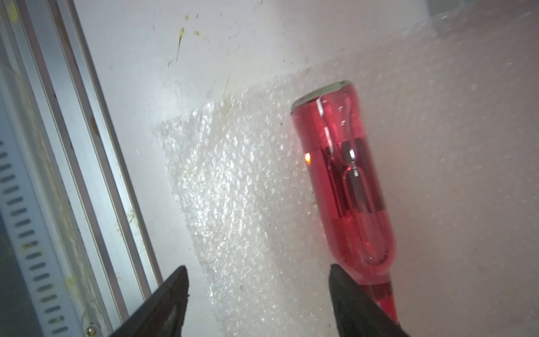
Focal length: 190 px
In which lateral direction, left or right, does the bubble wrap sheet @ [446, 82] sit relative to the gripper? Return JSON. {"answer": "right"}
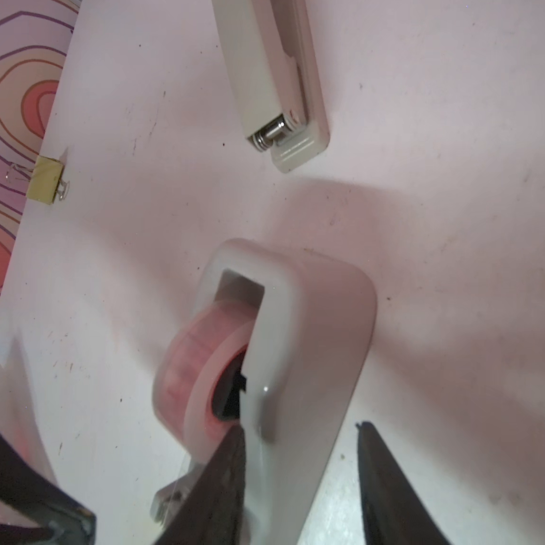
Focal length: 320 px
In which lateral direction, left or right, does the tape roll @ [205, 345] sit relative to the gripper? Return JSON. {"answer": "left"}
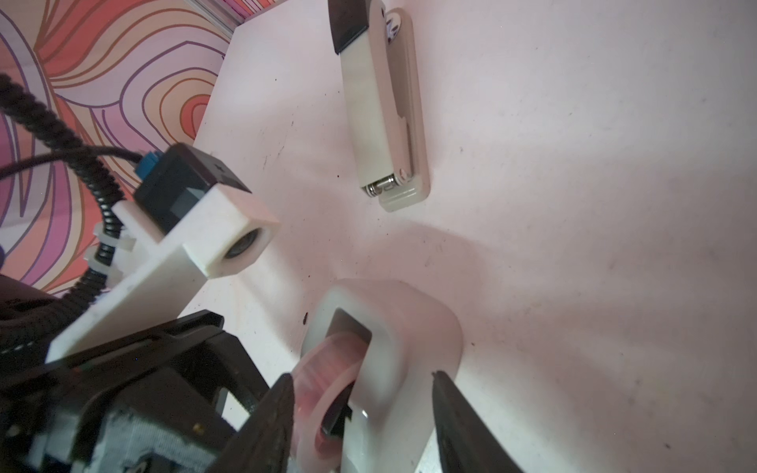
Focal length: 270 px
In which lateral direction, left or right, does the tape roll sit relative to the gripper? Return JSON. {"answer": "left"}
